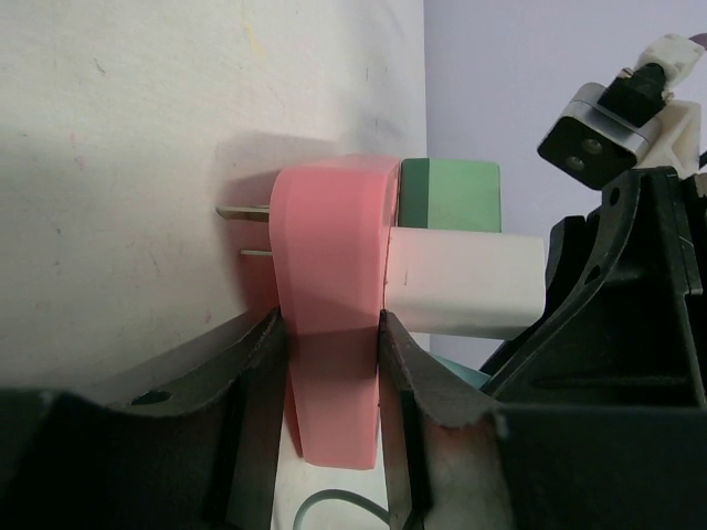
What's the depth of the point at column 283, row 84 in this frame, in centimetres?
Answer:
17.1 cm
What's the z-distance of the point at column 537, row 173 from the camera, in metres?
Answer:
0.594 m
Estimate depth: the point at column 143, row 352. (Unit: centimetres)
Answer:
10.2 cm
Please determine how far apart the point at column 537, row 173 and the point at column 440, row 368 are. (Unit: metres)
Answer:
0.573 m
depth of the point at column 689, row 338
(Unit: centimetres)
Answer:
14.0 cm
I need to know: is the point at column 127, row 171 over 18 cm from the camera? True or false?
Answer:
false
